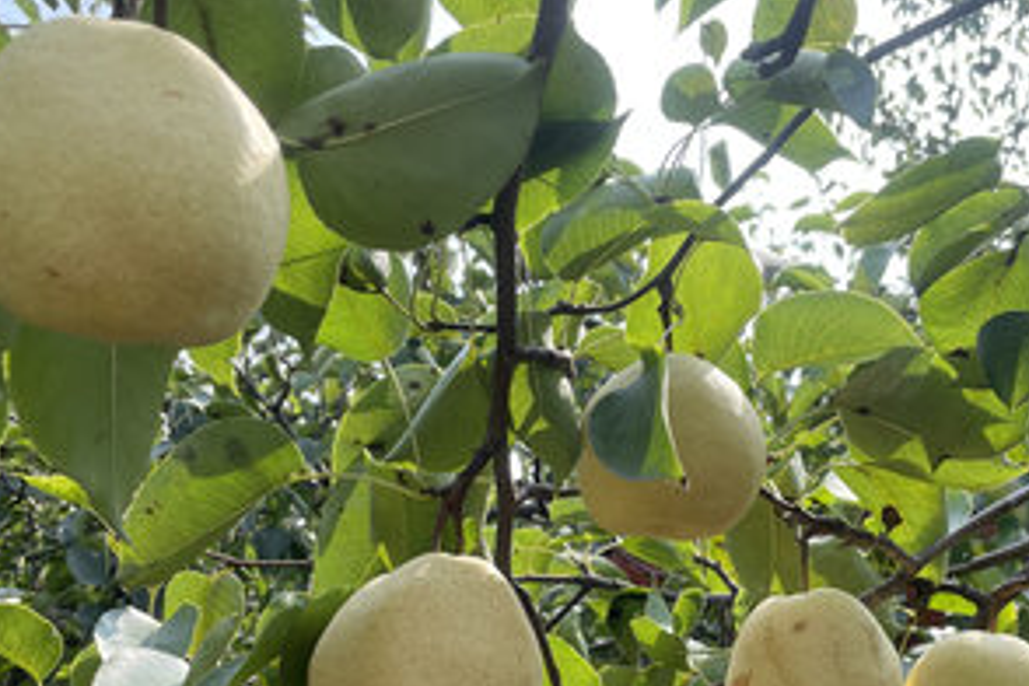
Prompt: How wide is the green leaf located at (414, 145) from the gripper's point of view in m? Answer in JSON.
Response: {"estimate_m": 0.057}

